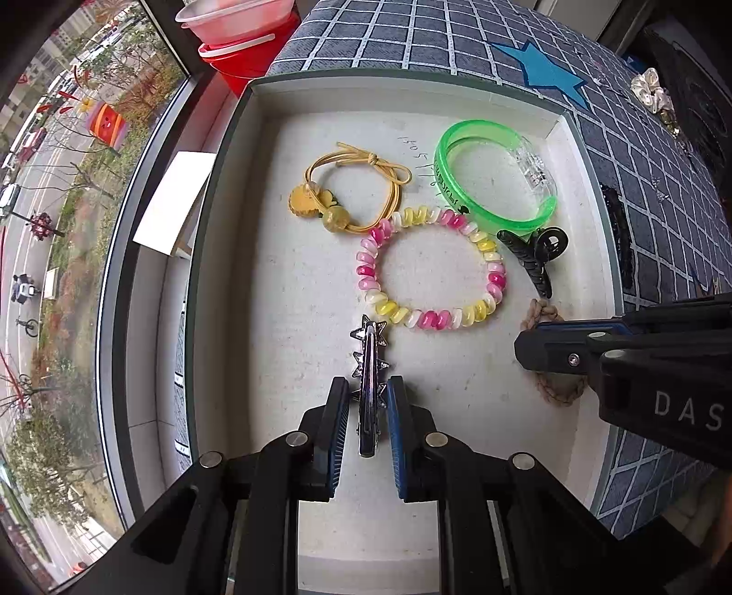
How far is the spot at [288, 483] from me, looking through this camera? About 6.1 centimetres.
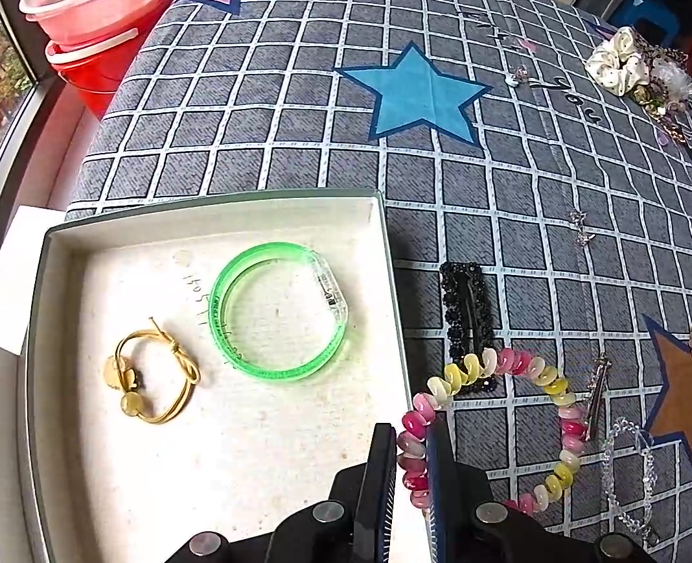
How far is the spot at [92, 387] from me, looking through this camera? About 20.1 centimetres.
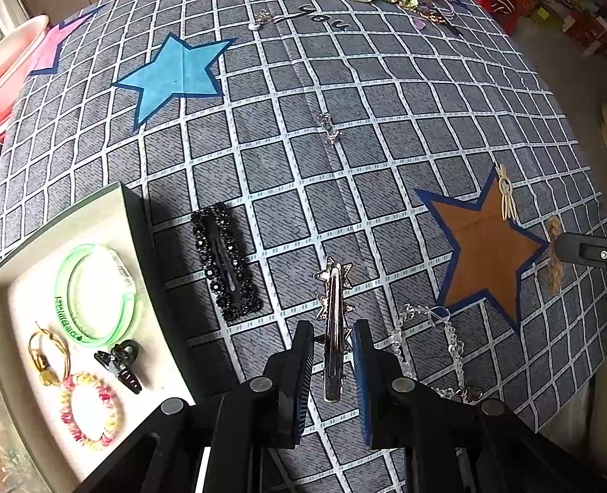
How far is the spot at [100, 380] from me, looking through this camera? About 17.0 centimetres.
